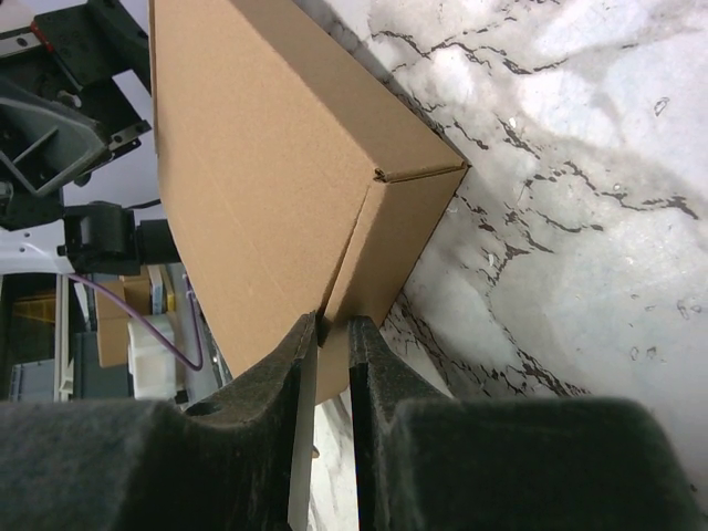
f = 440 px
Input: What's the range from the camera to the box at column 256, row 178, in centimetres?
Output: 16.2 cm
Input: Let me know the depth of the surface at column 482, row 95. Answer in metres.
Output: 0.113 m
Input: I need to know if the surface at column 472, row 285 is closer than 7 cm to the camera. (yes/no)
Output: No
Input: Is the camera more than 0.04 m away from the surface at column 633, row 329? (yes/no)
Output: Yes
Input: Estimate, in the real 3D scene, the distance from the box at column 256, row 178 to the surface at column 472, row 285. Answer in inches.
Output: 3.5 in
